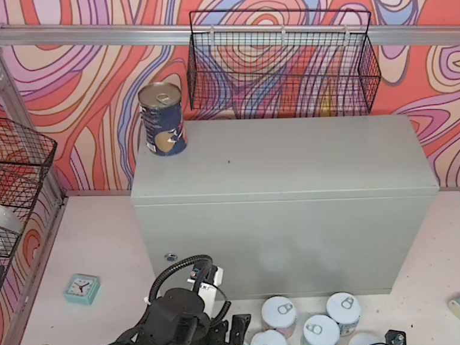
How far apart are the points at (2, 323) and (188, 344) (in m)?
0.63
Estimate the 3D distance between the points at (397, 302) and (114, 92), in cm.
82.8
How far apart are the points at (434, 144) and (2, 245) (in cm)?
104.6
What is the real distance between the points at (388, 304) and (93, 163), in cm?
84.7
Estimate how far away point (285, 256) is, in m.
1.04
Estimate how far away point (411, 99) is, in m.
1.07
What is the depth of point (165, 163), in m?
0.80
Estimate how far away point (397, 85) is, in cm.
104.6
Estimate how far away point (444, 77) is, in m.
1.04
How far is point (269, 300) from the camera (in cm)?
95.0
